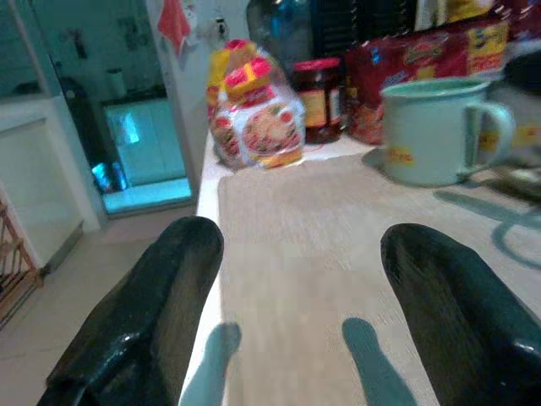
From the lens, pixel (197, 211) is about 32 cm away.
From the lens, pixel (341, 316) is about 17 cm away.
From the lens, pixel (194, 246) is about 8 cm away.
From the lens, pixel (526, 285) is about 17 cm away.
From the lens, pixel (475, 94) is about 26 cm away.
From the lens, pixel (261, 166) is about 39 cm away.
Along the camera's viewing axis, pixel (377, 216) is 26 cm out.
